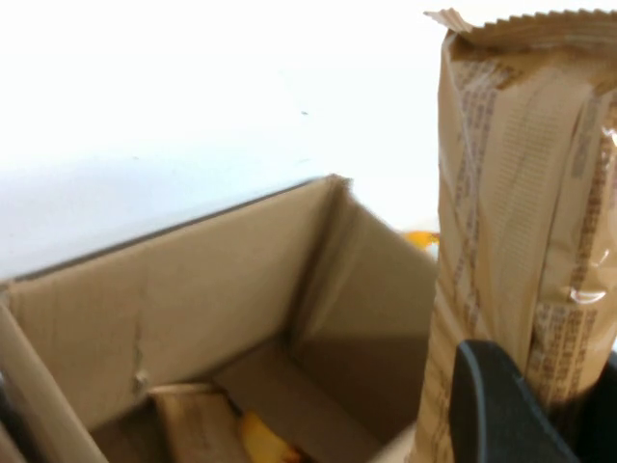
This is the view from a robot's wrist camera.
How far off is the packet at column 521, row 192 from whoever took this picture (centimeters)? 9.8
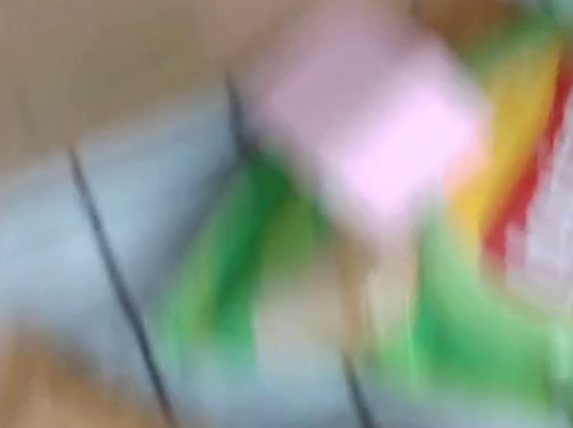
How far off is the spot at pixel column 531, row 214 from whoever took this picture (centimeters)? 30.3
